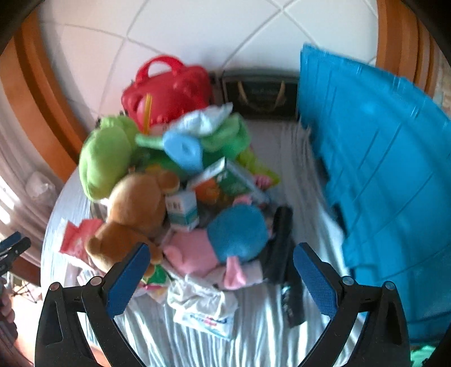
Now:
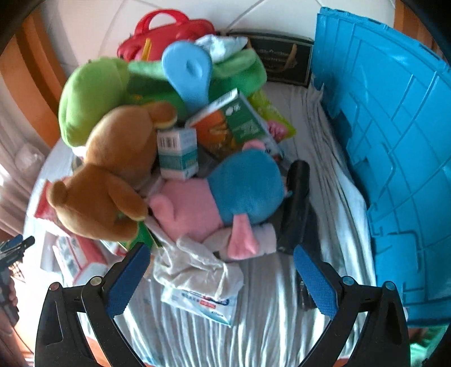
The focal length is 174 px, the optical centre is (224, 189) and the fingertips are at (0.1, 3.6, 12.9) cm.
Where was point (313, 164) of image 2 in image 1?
[298, 203]
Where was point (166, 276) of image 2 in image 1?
[177, 302]
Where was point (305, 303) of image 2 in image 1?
[290, 321]
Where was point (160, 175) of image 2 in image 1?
[170, 227]
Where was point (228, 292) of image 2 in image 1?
[224, 313]
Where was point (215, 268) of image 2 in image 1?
[214, 295]
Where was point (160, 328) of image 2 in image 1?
[173, 343]
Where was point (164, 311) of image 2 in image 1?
[176, 329]
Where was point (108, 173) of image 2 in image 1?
[130, 229]
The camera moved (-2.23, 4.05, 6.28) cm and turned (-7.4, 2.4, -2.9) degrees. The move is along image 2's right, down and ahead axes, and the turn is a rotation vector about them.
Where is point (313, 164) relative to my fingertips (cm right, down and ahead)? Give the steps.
In image 1: (298, 203)
Lens distortion: too large to triangulate
Depth by eye ≈ 27.5 cm
Right of the camera ≈ 15.8 cm
Down from the camera ≈ -4.4 cm
Offset = (right, down, depth) - fingertips = (15.8, -4.4, 27.5) - (0.1, 3.6, 12.9) = (15.7, -8.0, 14.6) cm
Would the fingertips close on that exact spot? no
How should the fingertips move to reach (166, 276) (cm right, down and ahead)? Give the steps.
In image 1: (177, 302)
Lens distortion: too large to triangulate
Depth by eye ≈ 20.3 cm
Right of the camera ≈ -7.8 cm
Down from the camera ≈ 11.6 cm
Offset = (right, down, depth) - fingertips = (-7.8, 11.6, 20.3) - (0.1, 3.6, 12.9) = (-7.9, 8.0, 7.4) cm
Would the fingertips close on that exact spot? no
